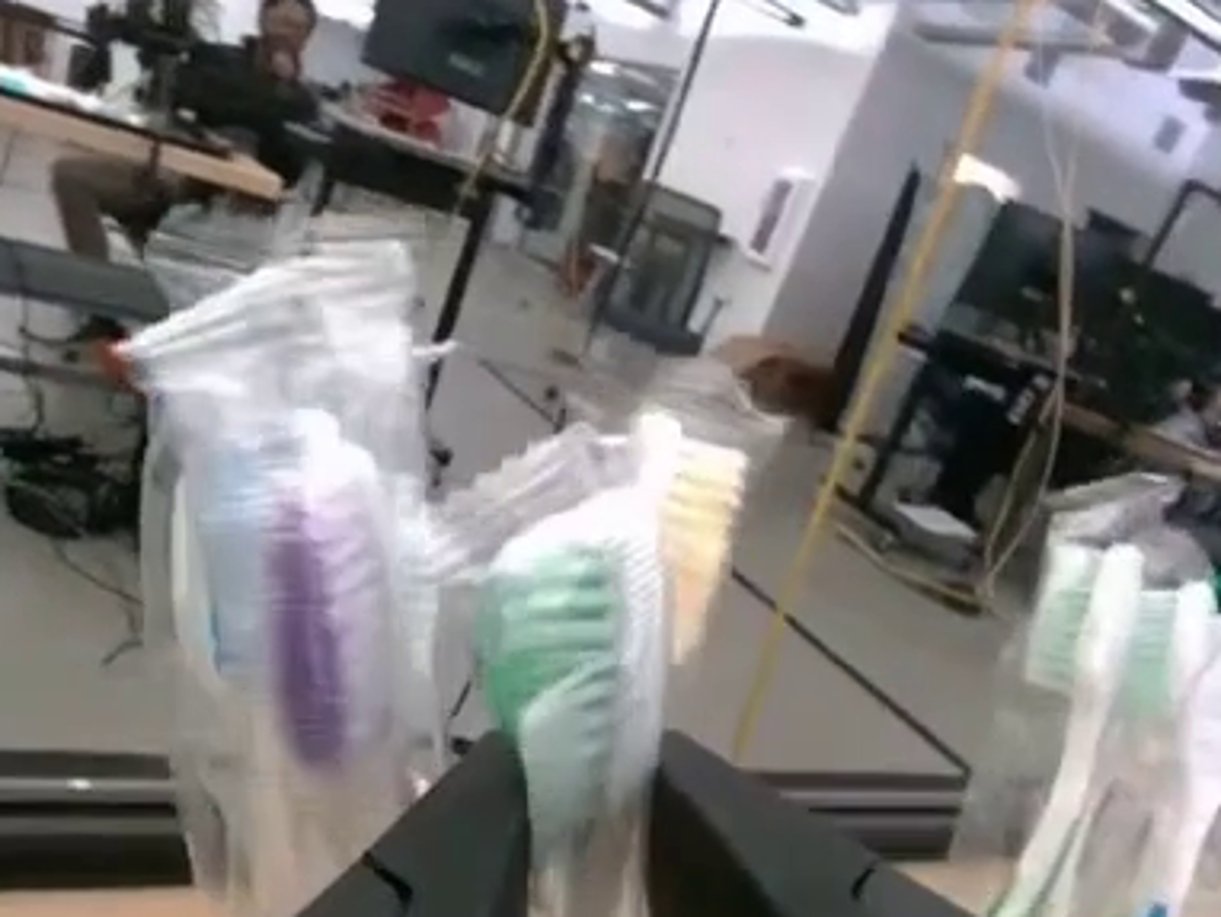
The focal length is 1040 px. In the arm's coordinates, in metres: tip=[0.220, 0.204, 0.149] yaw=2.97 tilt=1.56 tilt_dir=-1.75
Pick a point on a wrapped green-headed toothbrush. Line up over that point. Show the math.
Wrapped green-headed toothbrush: at (554, 640)
Spot straight below the gripper: (580, 765)
Gap right in the picture ≈ -0.008 m
Gap up in the picture ≈ -0.006 m (as if seen from straight overhead; perspective puts the point's pixel above the landing spot)
Picture right, in the arm's axes = (cos(yaw), sin(yaw)) = (cos(2.97), sin(2.97)) = (-0.985, 0.171)
Picture up, in the arm's axes = (-sin(yaw), cos(yaw)) = (-0.171, -0.985)
Move = gap right × picture right + gap up × picture up = -0.008 × (-0.985, 0.171) + (-0.006) × (-0.171, -0.985) = (0.009, 0.005) m
New position = tip + move = (0.220, 0.204) + (0.009, 0.005) = (0.229, 0.209) m
Distance to move = √(0.009² + 0.005²) = 0.010 m
Lined up before the move (within 0.02 m)? 0.010 < 0.02, so yes
